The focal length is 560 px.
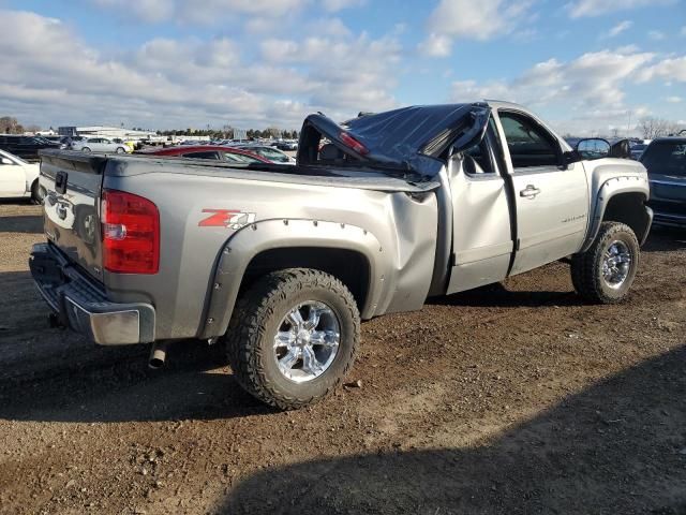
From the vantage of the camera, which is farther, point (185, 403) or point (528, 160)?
point (528, 160)

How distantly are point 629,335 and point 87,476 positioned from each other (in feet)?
14.1

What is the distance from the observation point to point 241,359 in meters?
3.17

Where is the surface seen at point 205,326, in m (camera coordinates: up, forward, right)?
(-0.38, 3.10, -0.76)

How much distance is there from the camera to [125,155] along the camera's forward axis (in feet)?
12.1

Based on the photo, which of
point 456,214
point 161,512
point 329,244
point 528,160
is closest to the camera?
point 161,512

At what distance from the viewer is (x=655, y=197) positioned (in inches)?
383

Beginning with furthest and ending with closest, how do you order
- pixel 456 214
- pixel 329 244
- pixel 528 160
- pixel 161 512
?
pixel 528 160, pixel 456 214, pixel 329 244, pixel 161 512

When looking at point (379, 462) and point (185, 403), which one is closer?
point (379, 462)

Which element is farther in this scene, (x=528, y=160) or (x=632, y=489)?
(x=528, y=160)

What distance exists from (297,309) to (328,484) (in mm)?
1014

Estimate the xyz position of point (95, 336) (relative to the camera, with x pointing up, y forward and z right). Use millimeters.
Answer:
(-398, 2832, -1249)

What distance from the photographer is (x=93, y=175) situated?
9.74 feet

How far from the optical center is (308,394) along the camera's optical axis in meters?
3.44

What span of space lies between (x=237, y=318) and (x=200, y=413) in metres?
0.73

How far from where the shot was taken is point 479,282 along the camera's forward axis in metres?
4.39

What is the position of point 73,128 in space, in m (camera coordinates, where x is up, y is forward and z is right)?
(17.50, 75.88, -36.52)

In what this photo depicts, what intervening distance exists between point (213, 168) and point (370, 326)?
242 centimetres

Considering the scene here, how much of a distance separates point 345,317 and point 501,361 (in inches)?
59.8

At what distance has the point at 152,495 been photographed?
2.68 m

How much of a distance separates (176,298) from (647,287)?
5641mm

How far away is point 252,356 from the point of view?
316 cm

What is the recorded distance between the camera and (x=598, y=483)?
110 inches
